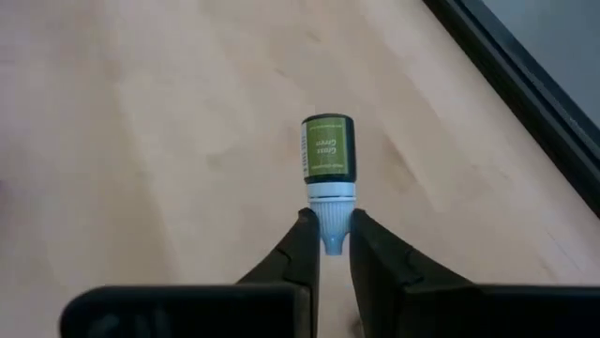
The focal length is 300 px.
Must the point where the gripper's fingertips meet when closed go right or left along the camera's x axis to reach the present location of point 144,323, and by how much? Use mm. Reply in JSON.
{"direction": "left", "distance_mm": 29}

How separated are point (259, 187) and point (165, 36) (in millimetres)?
169

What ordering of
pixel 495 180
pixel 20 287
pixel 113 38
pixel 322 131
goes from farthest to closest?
pixel 113 38 > pixel 495 180 > pixel 20 287 > pixel 322 131

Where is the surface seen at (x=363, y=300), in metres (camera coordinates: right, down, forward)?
(0.017, 0.036, 0.084)

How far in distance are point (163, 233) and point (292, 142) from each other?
0.115 metres

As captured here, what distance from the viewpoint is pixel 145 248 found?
0.206m

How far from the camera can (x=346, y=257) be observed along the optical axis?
210mm

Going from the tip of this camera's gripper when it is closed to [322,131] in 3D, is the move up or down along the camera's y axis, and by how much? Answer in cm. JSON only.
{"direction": "up", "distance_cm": 3.1}

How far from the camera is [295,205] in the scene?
0.727ft

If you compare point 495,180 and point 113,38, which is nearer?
point 495,180

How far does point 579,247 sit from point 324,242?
0.745 ft

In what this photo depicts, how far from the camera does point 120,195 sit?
21.9 cm

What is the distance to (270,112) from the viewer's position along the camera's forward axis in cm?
24.9

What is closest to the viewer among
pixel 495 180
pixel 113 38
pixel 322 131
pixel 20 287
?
pixel 322 131

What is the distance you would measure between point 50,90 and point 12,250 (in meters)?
0.129

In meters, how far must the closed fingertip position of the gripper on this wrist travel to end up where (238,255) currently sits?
0.119

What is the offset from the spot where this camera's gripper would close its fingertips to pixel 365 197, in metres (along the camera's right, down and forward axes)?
(0.036, 0.002, 0.116)

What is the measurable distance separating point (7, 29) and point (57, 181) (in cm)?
16.4

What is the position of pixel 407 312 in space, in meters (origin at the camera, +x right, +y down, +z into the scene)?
(0.020, 0.027, 0.057)

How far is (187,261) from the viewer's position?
0.205 metres

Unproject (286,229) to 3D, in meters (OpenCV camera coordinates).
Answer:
(-0.011, 0.042, 0.215)

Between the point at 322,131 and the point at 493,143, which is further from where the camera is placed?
the point at 493,143

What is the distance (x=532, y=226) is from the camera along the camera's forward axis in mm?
222

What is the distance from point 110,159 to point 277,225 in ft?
0.452

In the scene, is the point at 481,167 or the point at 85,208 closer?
the point at 85,208

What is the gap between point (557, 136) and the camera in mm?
236

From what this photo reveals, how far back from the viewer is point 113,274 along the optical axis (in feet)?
0.654
